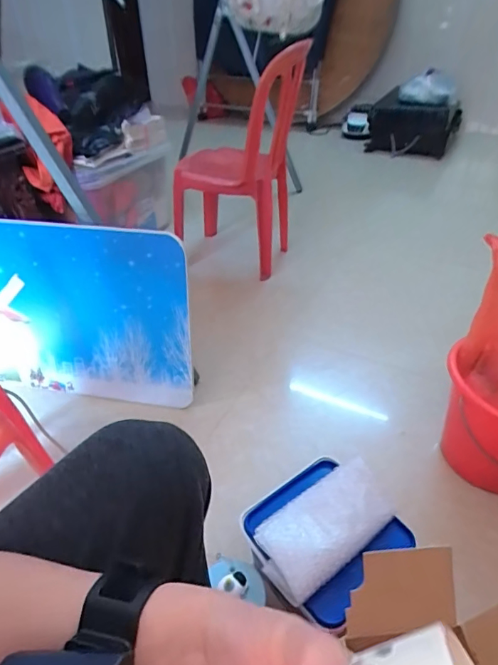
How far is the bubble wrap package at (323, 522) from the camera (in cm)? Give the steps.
Endpoints: (267, 575), (376, 484)
True span ≈ 19.5 cm
Span in pixels = √((376 − 267)² + (575 − 484)²) = 142 px
Focal length ≈ 450 px
Depth = focal length × true span / span in pixels = 450 × 19.5 / 142 = 61.8 cm
